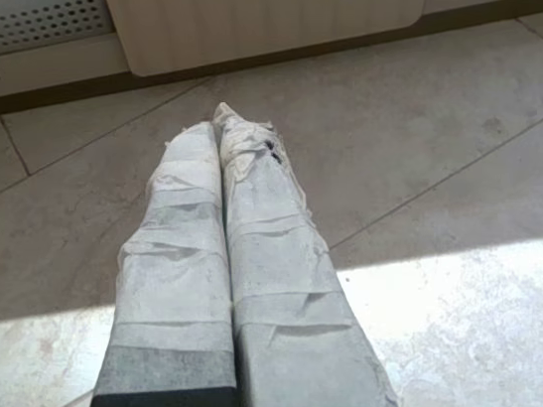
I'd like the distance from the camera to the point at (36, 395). Roughly 71.6 cm.
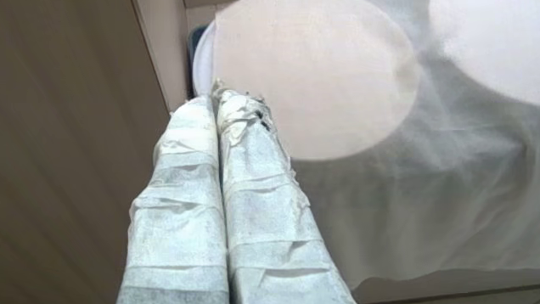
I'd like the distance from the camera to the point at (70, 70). Roughly 33.3 cm.
